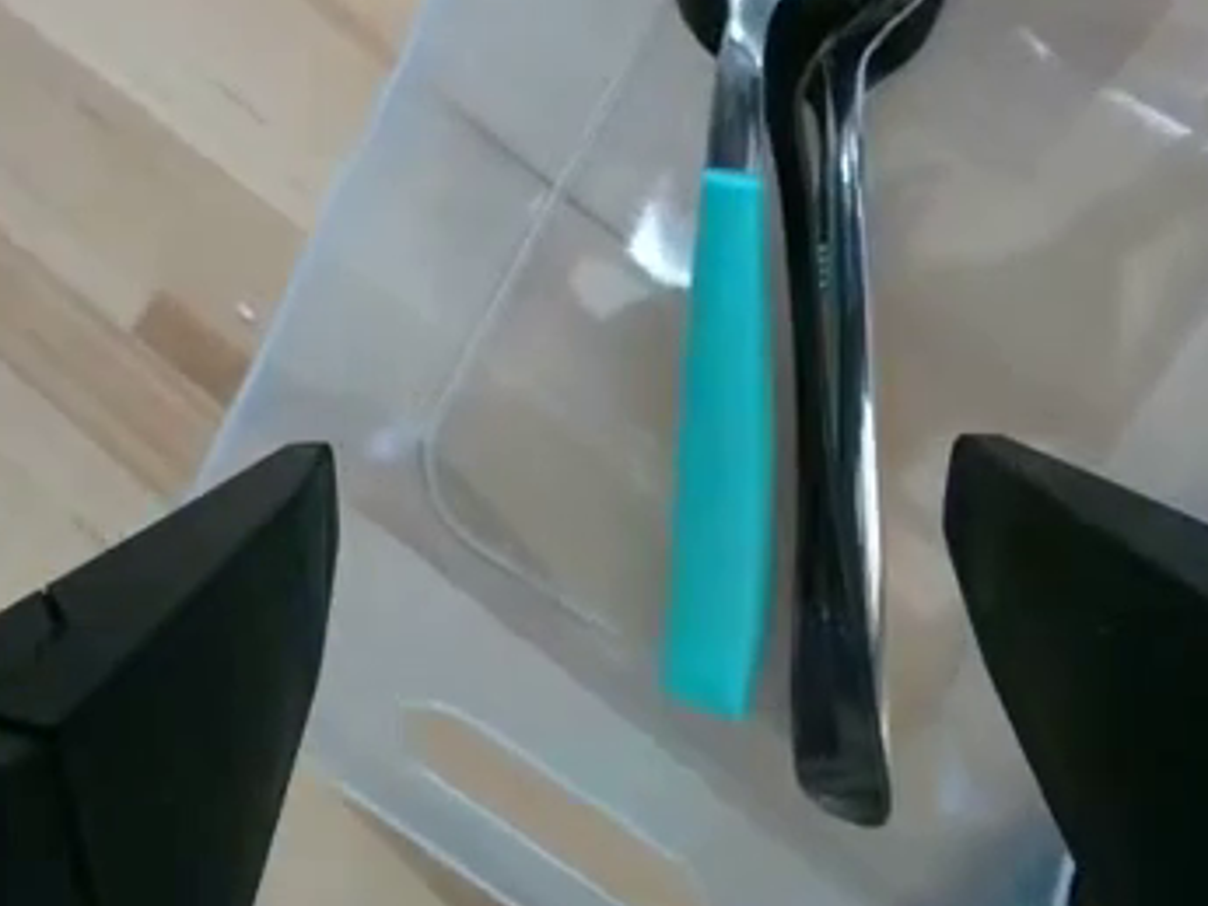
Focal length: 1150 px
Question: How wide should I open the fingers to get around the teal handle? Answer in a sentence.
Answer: Edge to edge, the teal handle spans 16 mm.

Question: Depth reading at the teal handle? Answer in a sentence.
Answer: From the look of it, the teal handle is 206 mm from the camera.

